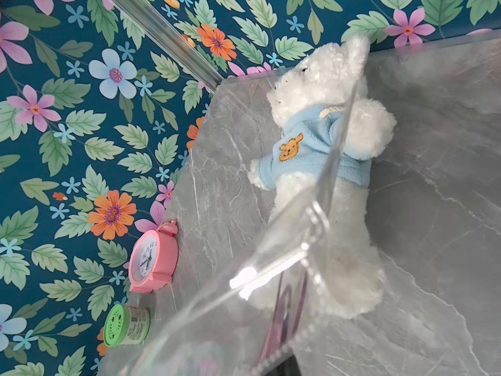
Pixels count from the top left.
Of the blue shirt located at (311, 132) and the small green-lidded jar located at (126, 329), the camera is farther from the small green-lidded jar.
The estimated width of the small green-lidded jar located at (126, 329) is 82 mm.
The distance of the blue shirt located at (311, 132) from the small green-lidded jar located at (126, 329) is about 457 mm.
The distance from the camera to the pink clock located at (155, 250) is 516 mm.
